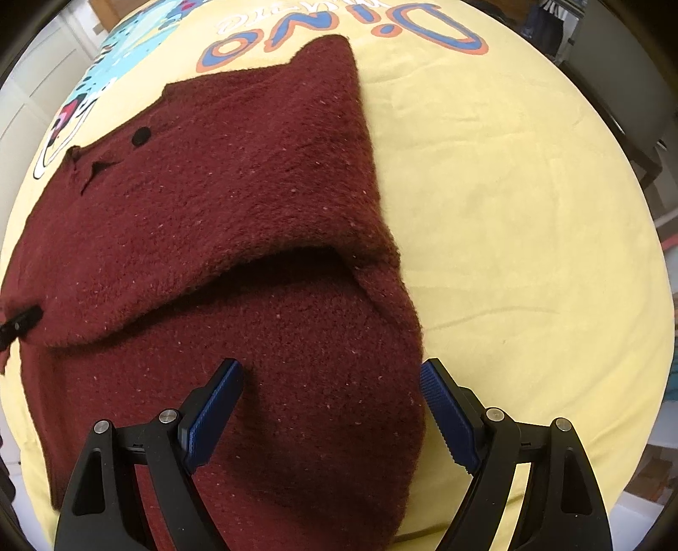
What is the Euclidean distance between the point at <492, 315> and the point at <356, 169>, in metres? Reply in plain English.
Looks like 0.106 m.
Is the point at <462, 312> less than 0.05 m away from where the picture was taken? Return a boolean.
false
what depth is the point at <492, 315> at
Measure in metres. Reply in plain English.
Around 0.122 m.
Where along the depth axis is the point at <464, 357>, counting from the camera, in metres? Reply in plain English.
That's 0.120 m.
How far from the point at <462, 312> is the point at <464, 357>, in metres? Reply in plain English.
Close to 0.023 m.
